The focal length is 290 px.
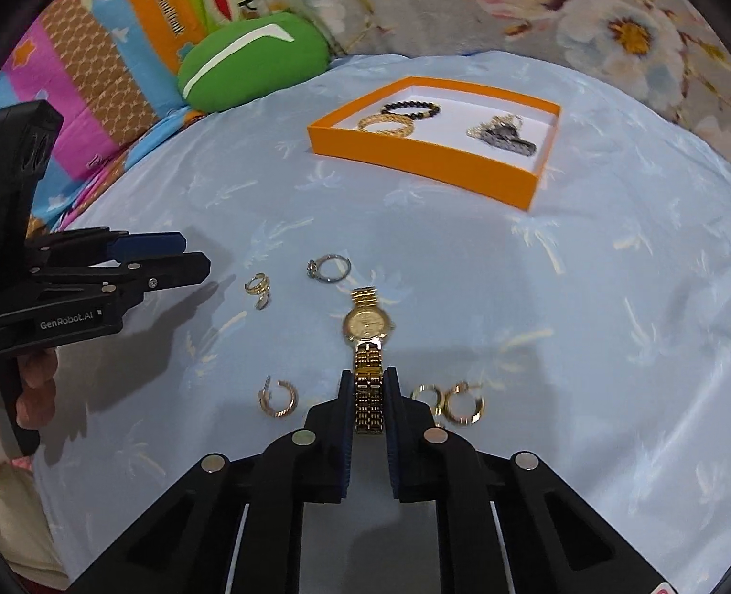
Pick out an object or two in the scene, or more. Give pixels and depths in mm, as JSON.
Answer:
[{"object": "orange box", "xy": [416, 158], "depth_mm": 207}, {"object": "gold watch", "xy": [368, 340], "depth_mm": 139}]

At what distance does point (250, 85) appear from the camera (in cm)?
47.3

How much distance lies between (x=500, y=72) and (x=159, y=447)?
1.891ft

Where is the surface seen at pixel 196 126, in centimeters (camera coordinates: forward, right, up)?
(46.6, -35.2, 35.8)

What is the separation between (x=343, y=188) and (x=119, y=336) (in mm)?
216

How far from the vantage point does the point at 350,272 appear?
0.170m

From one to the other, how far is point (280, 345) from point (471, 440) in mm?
103

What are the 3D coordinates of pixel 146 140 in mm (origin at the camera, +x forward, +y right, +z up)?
(456, -488, 354)

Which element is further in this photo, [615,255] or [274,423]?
[615,255]

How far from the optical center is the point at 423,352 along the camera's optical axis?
13.4cm

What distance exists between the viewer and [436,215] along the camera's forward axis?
18.8 centimetres

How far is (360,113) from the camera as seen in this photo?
0.290 m

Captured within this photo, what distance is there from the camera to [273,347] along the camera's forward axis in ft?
0.484

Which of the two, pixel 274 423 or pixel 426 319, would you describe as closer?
pixel 274 423

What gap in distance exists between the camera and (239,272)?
185 mm

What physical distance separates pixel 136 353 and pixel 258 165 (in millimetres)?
221

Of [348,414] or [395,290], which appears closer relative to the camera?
[348,414]

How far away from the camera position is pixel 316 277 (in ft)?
0.561
